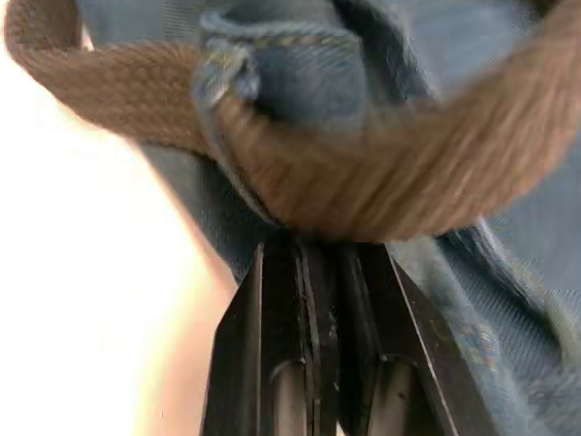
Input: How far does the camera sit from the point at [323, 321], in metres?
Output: 0.062 metres
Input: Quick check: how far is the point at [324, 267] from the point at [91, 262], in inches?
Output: 3.4 inches
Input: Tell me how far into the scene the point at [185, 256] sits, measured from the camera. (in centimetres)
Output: 11.9 centimetres
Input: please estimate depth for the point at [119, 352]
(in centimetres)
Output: 11.1 centimetres
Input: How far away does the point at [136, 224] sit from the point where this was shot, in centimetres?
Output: 12.3 centimetres
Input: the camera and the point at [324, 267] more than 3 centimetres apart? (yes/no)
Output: yes
